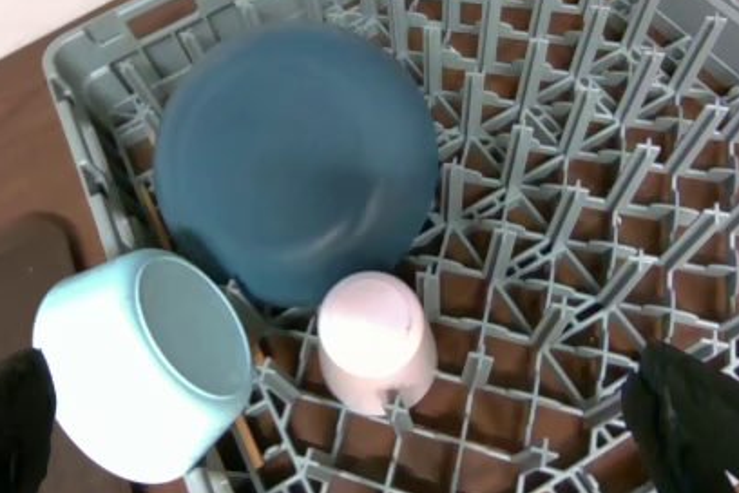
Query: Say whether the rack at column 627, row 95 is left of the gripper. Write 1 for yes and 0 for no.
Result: 0
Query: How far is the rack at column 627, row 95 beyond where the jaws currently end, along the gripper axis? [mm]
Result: 361 millimetres
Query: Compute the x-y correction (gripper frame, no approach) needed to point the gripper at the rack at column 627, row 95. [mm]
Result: 222 millimetres to the right, then 53 millimetres down
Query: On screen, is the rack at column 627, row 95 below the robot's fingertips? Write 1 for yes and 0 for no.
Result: 0
